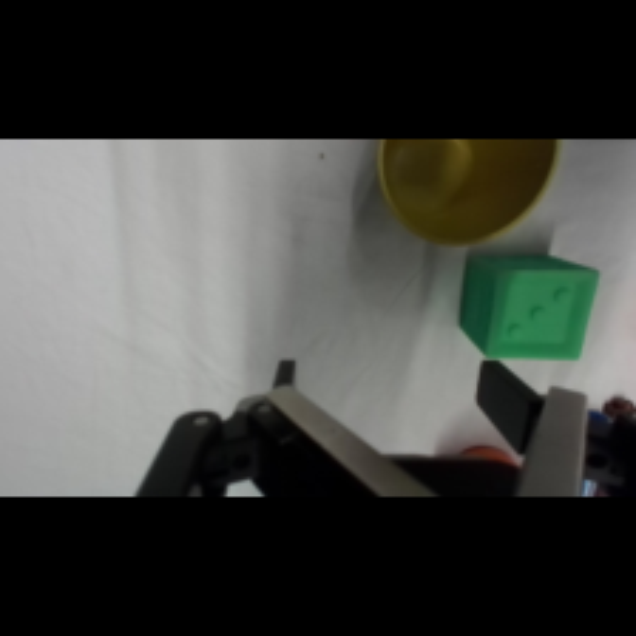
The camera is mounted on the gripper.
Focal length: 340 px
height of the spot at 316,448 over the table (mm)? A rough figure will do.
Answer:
181
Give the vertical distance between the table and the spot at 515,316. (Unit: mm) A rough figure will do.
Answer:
50
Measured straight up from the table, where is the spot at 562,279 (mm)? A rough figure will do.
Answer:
50
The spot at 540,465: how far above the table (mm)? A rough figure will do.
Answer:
187
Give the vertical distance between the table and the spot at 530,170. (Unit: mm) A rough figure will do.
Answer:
67
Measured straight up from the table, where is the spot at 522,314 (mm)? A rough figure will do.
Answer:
50
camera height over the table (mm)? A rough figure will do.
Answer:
254
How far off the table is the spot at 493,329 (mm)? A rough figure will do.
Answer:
51
